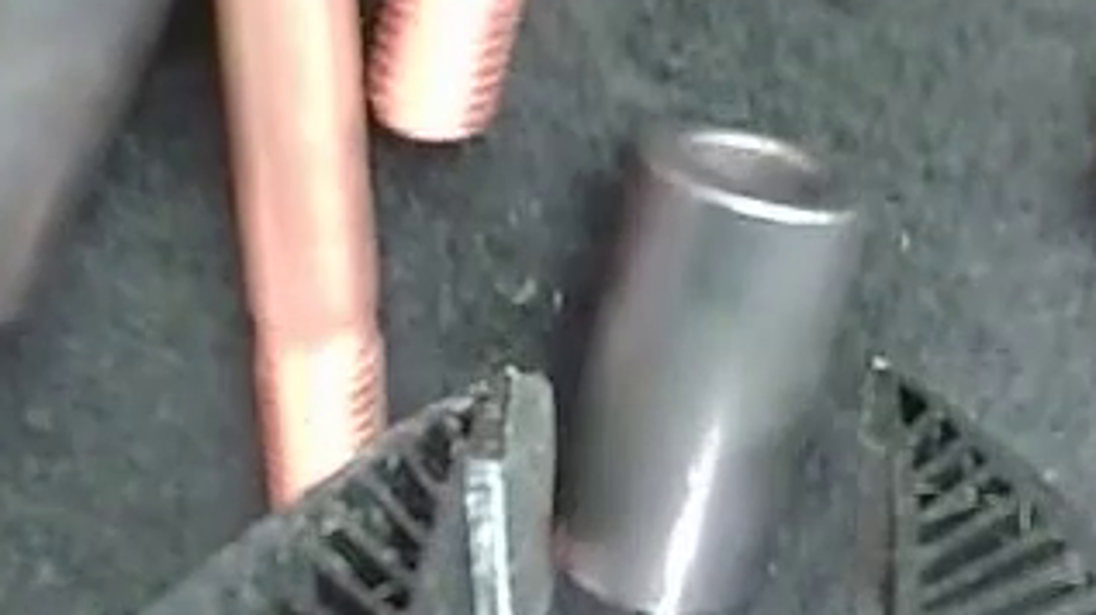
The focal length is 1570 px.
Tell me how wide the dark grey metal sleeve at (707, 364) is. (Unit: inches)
0.7 in

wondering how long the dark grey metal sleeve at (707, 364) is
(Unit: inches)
1.6 in

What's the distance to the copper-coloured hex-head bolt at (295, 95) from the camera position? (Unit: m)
0.118 m

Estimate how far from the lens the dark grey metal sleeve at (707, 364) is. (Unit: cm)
12.3 cm

